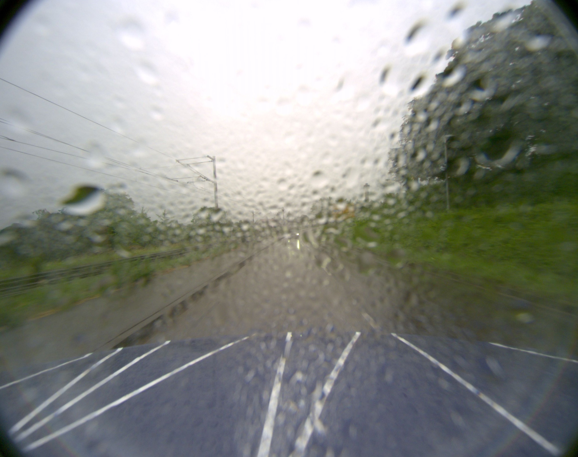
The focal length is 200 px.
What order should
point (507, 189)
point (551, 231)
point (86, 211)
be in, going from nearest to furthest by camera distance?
point (551, 231) → point (507, 189) → point (86, 211)

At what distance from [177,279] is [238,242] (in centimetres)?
1049

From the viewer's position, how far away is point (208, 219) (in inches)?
2433

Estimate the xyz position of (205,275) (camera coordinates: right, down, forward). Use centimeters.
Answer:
(-283, 150, 682)

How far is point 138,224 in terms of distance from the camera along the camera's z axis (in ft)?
105

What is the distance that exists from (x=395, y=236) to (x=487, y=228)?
3.99 m

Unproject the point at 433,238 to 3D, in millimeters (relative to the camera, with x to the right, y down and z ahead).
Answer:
(6280, 358, 8888)

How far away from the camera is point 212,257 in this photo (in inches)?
418

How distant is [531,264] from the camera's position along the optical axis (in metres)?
5.08

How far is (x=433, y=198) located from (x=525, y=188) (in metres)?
8.24

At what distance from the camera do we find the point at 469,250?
6.77 m

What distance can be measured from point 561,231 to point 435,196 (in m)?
14.9

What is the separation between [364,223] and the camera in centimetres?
1956

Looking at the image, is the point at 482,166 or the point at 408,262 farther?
the point at 482,166

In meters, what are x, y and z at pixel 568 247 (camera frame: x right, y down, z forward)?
(6.16, 0.37, 4.49)

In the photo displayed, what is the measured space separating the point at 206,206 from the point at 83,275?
199ft

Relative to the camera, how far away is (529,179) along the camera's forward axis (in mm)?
10753

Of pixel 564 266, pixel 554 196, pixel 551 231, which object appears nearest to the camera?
pixel 564 266

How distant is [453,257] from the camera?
7.39m

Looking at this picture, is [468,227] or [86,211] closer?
[468,227]

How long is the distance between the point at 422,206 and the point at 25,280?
28303 millimetres

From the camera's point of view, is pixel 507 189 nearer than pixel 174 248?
Yes

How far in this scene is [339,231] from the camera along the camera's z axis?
25817mm
